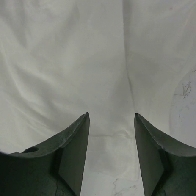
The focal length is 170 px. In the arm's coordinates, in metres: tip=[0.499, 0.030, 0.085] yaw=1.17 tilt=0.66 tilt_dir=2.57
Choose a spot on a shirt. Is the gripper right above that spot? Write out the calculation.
Shirt: at (84, 65)
Spot straight below the gripper: (104, 100)
Error right in the picture ≈ -0.024 m
Error up in the picture ≈ 0.045 m
Picture right, in the arm's axes = (cos(yaw), sin(yaw)) = (cos(1.17), sin(1.17)) = (0.390, 0.921)
Picture up, in the arm's axes = (-sin(yaw), cos(yaw)) = (-0.921, 0.390)
Move = error right * picture right + error up * picture up = -0.024 * (0.390, 0.921) + 0.045 * (-0.921, 0.390) = (-0.051, -0.005) m
Target = tip + move = (0.499, 0.030) + (-0.051, -0.005) = (0.448, 0.025) m
Distance to move = sqrt((-0.051)^2 + (-0.005)^2) = 0.051 m
Lined up (within 0.02 m)? 0.051 >= 0.02, so no
